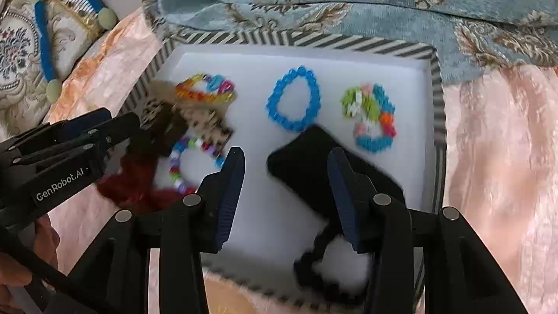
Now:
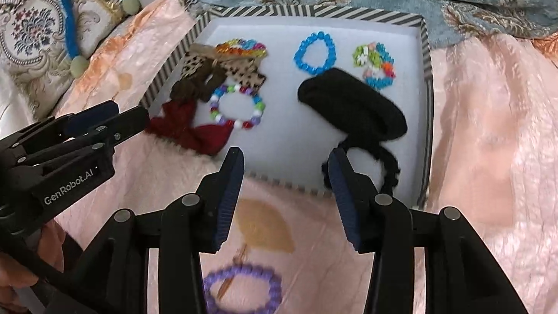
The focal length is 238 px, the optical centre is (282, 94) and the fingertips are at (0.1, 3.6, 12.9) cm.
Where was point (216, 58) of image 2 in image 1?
[175, 103]
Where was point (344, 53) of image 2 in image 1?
[331, 99]
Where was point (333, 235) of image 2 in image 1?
out of view
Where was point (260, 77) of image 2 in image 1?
[224, 132]
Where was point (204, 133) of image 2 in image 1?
[163, 201]
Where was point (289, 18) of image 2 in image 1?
[263, 47]
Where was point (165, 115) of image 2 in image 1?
[123, 173]
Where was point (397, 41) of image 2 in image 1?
[399, 78]
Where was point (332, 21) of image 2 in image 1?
[316, 51]
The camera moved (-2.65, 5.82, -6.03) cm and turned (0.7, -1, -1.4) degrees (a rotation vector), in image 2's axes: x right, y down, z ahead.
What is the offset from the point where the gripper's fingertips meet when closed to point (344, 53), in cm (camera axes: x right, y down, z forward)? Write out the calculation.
Same point in image 1: (331, 99)
Lens distortion: small
Without the rotation = (331, 99) rotated by (-0.7, 1, 1.4) degrees = (335, 103)
Shift in y = 103 - 53 = 50 px
Pixels from centre = 103 - 94 = 9 px
Depth = (focal length · move down - pixels from centre · move ahead) / shift = (238 · 5.82 - 9 · (-6.03)) / 50 = (1385.16 - (-54.27)) / 50 = 1439.43 / 50 = 28.8 cm
Right of the camera ≈ 7.8 cm
Down from the camera ≈ -5.1 cm
From the fingertips = (right, down, depth) - fingertips = (7.8, -5.1, 28.8) - (0.1, 3.6, 12.9) = (7.7, -8.7, 15.9) cm
Between the fingers? no
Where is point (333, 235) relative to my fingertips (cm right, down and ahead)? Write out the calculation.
Same point in image 1: out of view, so can't triangulate
Depth by eye ≈ 17.0 cm
Right of the camera ≈ 4.2 cm
Down from the camera ≈ 11.8 cm
From the fingertips = (right, down, depth) - fingertips = (4.2, 11.8, 17.0) - (0.1, 3.6, 12.9) = (4.1, 8.2, 4.1) cm
Between the fingers? no
